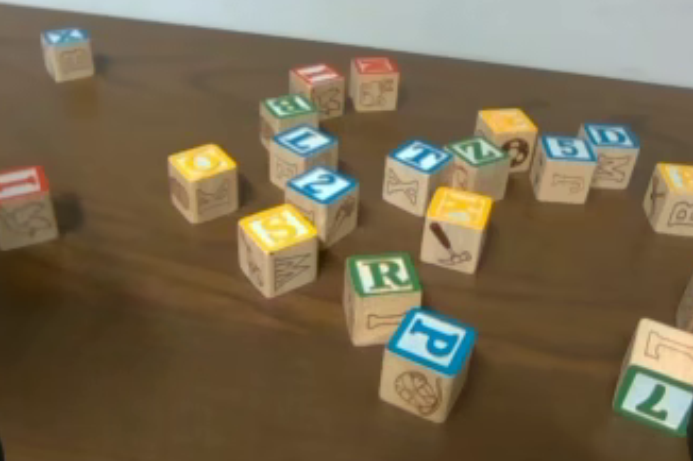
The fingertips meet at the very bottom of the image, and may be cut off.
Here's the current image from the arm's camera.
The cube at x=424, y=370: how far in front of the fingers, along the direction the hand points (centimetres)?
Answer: 14.9 centimetres
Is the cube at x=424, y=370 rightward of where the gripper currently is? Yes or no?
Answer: yes
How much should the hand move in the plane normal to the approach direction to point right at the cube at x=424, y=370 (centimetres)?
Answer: 3.2 centimetres to the right, then 10.1 centimetres down
